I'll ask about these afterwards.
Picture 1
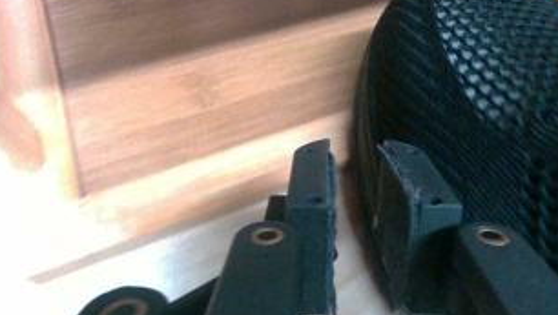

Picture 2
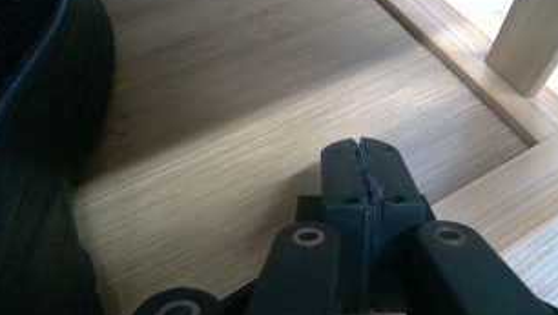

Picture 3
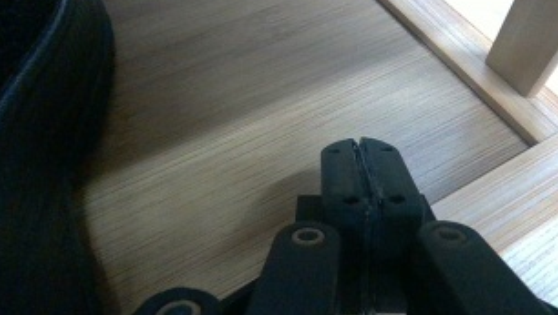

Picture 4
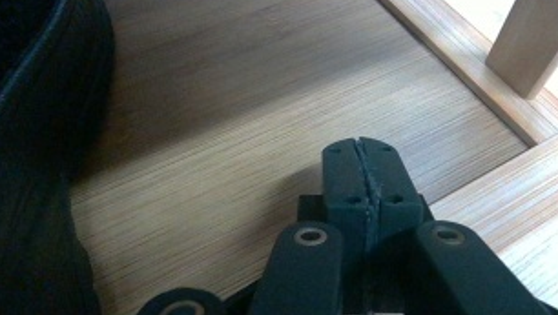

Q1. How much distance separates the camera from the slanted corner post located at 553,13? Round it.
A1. about 0.10 meters

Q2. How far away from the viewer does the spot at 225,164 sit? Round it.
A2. about 0.12 meters

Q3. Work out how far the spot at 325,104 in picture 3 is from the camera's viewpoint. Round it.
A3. about 0.13 meters

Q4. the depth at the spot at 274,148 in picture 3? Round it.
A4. about 0.12 meters

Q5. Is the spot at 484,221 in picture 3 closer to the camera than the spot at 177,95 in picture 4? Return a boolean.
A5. true

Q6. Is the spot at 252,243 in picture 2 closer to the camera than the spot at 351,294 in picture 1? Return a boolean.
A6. true

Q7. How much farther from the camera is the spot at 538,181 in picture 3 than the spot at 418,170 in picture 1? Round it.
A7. 0.02 meters

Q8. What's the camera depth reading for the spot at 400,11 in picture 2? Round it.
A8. about 0.15 meters

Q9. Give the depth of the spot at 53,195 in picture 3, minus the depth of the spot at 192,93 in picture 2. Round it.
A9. -0.04 meters

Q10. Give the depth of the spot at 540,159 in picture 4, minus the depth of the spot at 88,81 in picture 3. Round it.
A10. -0.02 meters

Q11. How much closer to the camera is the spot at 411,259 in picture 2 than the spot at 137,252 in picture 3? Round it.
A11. 0.04 meters

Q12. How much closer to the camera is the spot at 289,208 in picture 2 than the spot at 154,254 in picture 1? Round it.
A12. 0.03 meters

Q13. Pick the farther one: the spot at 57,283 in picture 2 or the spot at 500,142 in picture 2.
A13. the spot at 500,142 in picture 2

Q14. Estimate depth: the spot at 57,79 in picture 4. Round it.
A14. about 0.11 meters

